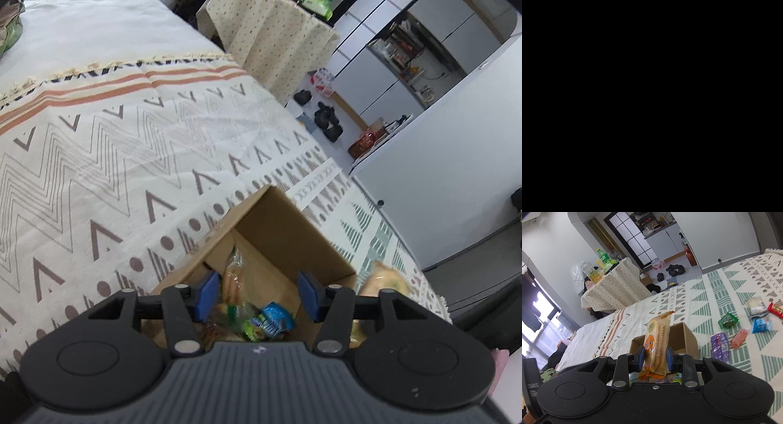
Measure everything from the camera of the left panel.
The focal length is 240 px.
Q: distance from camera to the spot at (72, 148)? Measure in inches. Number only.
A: 9.4
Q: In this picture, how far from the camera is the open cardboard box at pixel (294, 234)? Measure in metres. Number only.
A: 0.276
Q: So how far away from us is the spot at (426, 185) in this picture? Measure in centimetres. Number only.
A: 125.0
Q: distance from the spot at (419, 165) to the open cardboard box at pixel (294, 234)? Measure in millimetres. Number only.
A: 1387
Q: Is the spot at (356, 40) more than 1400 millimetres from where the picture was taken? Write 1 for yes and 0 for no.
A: 1
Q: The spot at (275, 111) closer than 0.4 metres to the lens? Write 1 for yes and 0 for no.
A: 0
